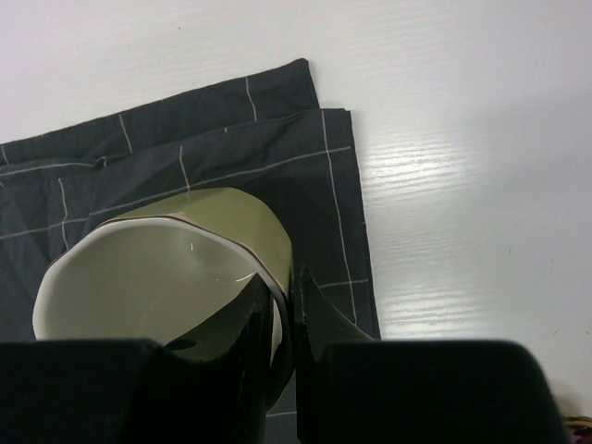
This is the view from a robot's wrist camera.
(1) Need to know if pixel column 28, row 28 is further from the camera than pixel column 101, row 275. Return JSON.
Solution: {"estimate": true}
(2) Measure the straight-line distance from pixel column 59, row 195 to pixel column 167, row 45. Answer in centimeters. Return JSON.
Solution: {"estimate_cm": 13.0}
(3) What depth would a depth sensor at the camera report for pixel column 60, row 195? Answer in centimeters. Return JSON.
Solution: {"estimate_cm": 25.6}
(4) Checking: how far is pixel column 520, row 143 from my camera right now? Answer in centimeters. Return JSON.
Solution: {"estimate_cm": 23.5}
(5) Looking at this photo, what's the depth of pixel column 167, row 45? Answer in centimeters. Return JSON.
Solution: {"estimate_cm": 24.9}
